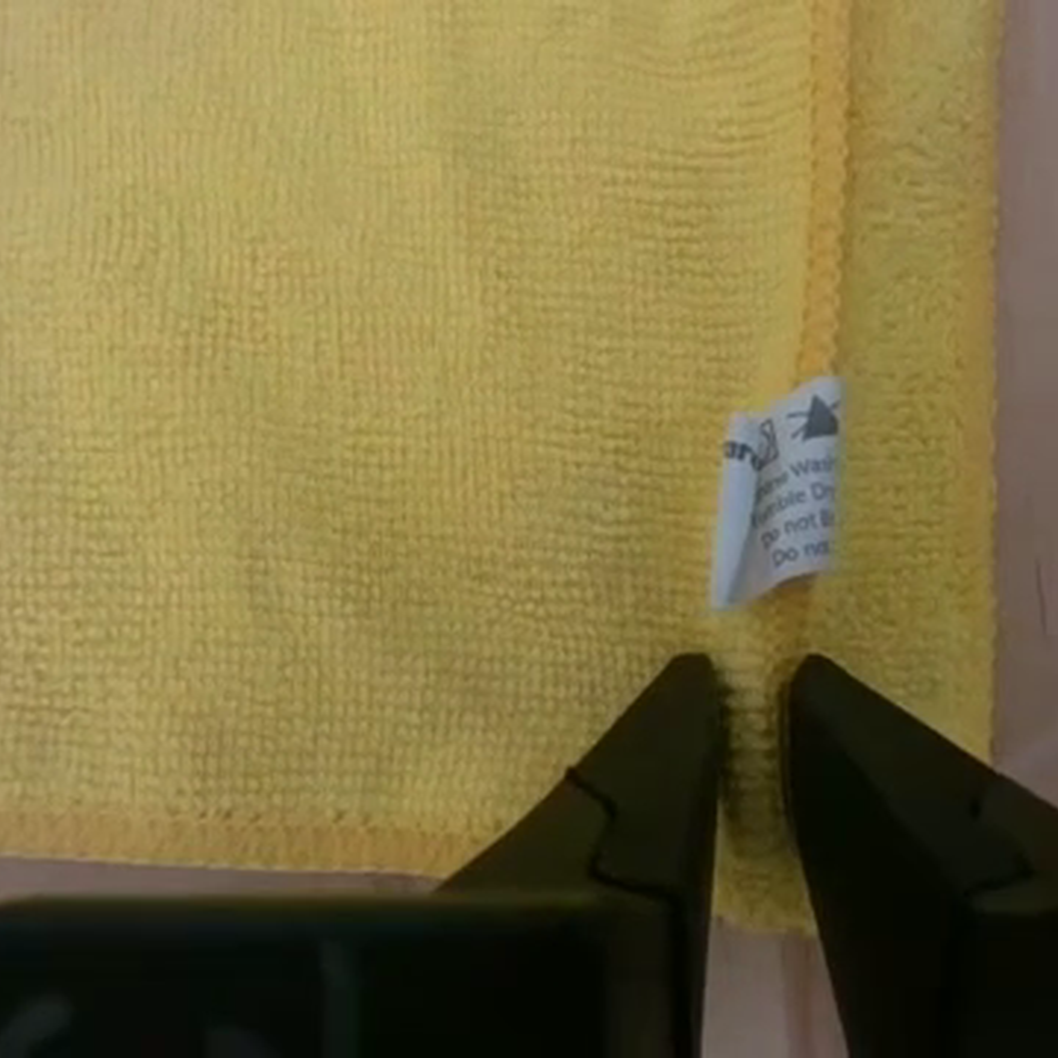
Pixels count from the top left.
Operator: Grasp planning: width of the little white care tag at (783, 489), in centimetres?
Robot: ~1.4 cm
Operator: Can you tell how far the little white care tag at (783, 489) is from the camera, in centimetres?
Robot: ~11.2 cm
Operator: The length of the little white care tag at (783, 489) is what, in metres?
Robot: ~0.023 m
